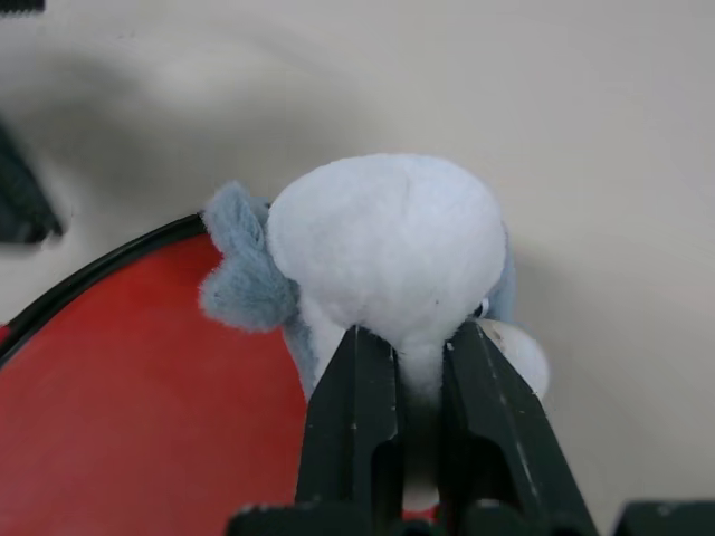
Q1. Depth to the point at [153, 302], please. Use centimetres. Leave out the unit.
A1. 16.5

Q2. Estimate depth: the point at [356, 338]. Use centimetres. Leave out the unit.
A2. 7.5

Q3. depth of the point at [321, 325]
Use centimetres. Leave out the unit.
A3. 9.1

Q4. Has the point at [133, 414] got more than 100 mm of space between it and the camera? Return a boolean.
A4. true

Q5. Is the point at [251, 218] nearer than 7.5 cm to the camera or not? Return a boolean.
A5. false

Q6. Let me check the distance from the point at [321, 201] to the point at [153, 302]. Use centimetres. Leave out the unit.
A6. 10.9

